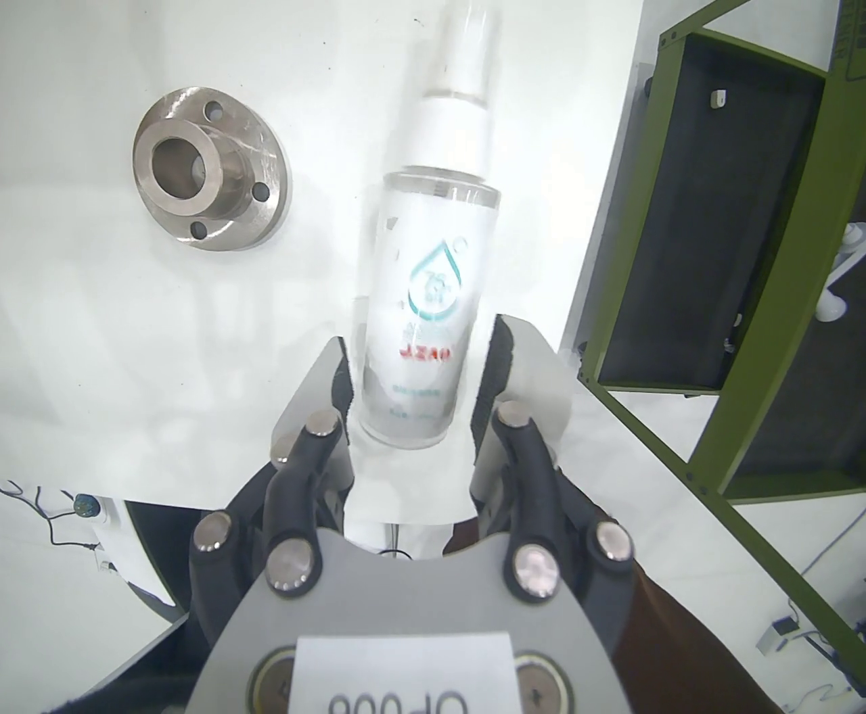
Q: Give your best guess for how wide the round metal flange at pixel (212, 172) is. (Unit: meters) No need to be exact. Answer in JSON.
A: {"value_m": 0.06}
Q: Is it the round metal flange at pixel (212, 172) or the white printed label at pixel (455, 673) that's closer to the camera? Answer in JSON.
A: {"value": "white printed label"}
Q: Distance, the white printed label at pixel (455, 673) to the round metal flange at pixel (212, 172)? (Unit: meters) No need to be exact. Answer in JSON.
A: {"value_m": 0.14}
